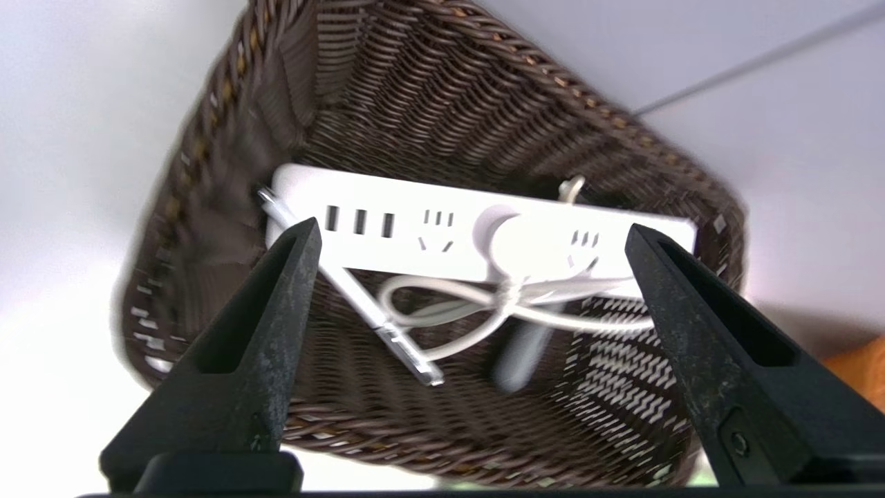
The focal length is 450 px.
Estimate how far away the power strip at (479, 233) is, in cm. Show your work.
Physical size: about 4.8 cm
Endpoints: (473, 282), (486, 192)
Size in the image = sqrt((486 - 473)^2 + (282 - 192)^2) = 91 px
Distance = focal length * physical size / size in the image = 450 * 4.8 / 91 = 23.7 cm
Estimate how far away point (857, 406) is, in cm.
6.9
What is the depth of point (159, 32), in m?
0.253
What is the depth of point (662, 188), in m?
0.270
